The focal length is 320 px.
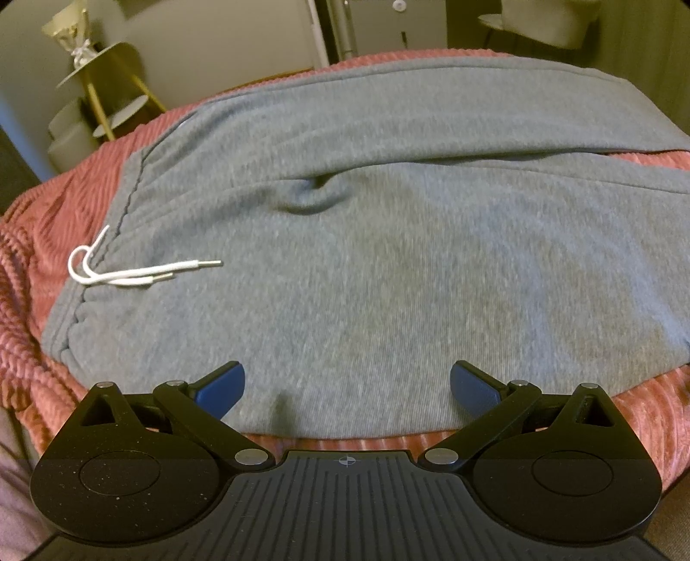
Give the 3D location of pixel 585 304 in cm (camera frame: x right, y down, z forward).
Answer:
(16.5, 1.3, 17.6)

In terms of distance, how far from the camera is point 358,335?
0.201 meters

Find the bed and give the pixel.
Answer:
(39, 241)

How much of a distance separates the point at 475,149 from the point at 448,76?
0.413ft

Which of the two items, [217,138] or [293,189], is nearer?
[293,189]

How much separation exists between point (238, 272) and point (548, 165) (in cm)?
28.9

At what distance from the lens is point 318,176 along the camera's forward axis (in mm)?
268

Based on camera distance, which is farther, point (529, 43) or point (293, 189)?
point (529, 43)

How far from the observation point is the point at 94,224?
0.355 metres

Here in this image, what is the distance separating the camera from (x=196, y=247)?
25.5 cm

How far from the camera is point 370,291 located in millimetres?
215

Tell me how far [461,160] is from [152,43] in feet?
6.131

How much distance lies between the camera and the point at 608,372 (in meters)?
0.150

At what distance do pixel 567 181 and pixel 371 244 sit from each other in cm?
19.2

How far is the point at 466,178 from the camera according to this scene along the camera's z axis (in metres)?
0.244

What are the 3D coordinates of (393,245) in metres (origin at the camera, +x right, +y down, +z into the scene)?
(0.035, -0.029, 0.228)

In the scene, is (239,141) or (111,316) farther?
(239,141)

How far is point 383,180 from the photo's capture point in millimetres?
246
